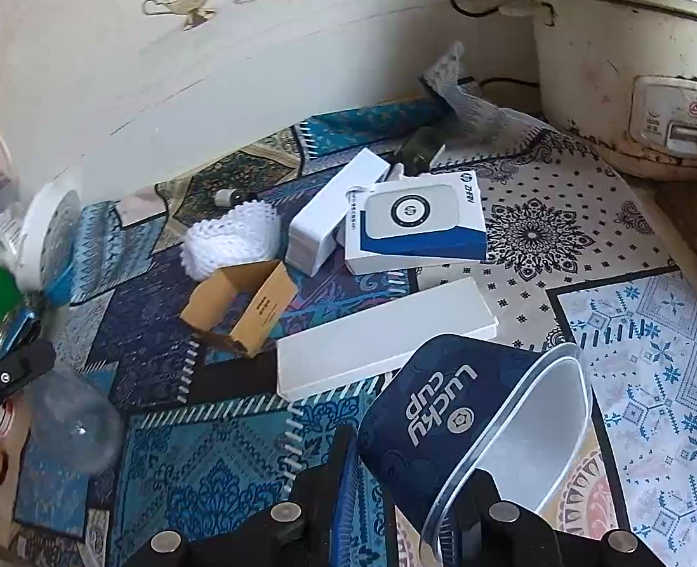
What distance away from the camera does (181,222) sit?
0.533 metres

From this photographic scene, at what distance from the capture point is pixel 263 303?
12.16 inches

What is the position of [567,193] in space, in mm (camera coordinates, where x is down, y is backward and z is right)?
(-93, -325, 205)

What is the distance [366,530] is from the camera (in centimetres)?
19.2

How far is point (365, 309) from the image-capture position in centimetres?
30.6

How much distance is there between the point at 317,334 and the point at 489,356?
0.647ft

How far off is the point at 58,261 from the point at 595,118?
72.5 centimetres

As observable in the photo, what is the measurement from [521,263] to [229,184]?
422 mm

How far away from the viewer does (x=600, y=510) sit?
0.153m

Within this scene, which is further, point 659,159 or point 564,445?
point 659,159

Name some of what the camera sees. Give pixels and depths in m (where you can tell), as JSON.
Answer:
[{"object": "cloth", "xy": [197, 481], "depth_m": 0.248}, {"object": "cup", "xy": [443, 405], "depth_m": 0.090}, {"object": "clear jar", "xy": [79, 423]}]

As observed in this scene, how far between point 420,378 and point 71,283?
60.8cm

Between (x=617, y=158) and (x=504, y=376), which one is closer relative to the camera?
(x=504, y=376)

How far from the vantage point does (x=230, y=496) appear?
0.233 metres

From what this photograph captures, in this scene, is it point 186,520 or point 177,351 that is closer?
point 186,520

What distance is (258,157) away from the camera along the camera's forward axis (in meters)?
0.521

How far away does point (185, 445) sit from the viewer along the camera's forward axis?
0.273 m

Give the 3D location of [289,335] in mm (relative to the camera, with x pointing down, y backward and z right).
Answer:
(42, -313, -48)
